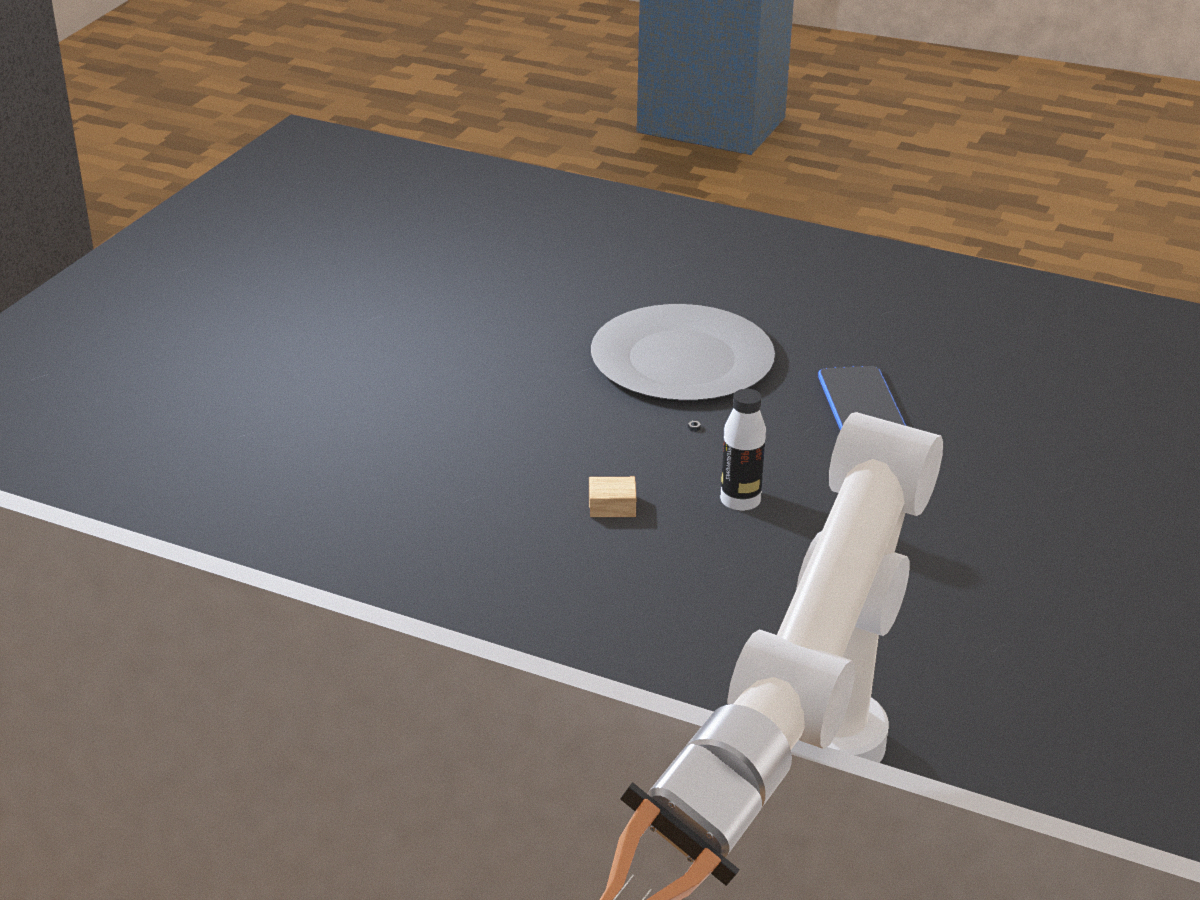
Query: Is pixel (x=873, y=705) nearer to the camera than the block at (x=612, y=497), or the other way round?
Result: pixel (x=873, y=705)
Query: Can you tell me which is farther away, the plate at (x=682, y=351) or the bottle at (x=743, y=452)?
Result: plate
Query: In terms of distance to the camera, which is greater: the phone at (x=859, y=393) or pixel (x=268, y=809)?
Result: phone at (x=859, y=393)
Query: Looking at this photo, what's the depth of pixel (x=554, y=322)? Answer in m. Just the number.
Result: 2.32
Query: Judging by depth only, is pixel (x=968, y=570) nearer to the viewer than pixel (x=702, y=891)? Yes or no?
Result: No.
